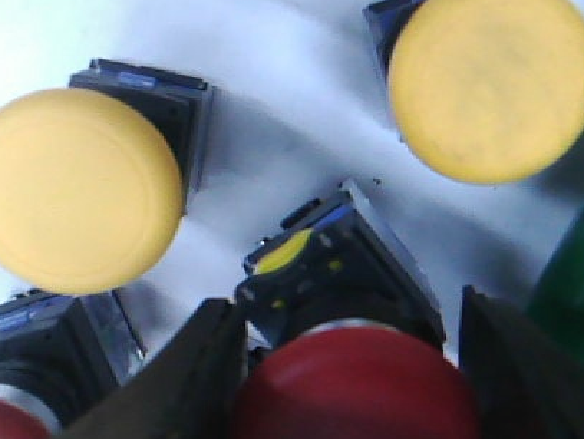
Judging by eye, the spot at column 15, row 165 is 128 millimeters from the camera.
Judging by eye, the spot at column 389, row 157 is 204 millimeters from the camera.
Judging by eye, the spot at column 270, row 62 is 196 millimeters from the camera.
Judging by eye, the spot at column 477, row 79 is 123 millimeters from the camera.
Judging by eye, the spot at column 16, row 283 is 216 millimeters from the camera.
Judging by eye, the spot at column 5, row 279 is 216 millimeters from the camera.
